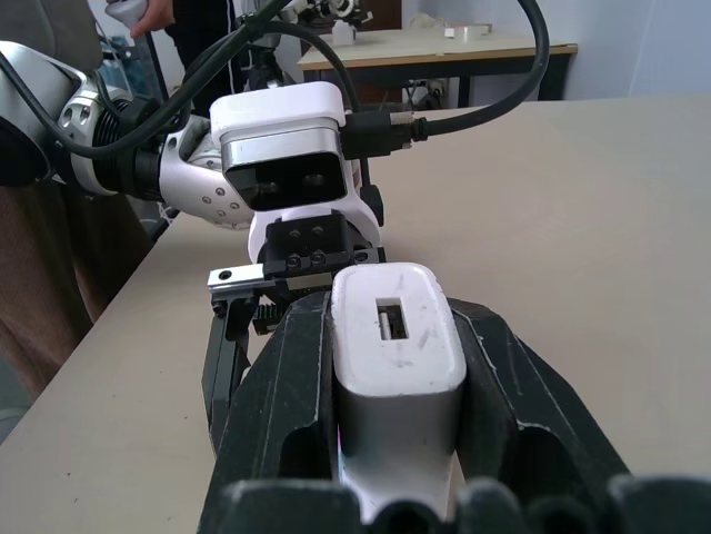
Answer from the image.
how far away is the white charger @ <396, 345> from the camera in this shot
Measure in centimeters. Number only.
7.4
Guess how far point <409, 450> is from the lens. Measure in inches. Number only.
3.0
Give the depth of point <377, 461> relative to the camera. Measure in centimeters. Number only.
7.7
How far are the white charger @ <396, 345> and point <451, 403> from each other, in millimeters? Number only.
13
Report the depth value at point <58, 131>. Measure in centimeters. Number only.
22.9
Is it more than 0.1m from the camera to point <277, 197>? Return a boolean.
True
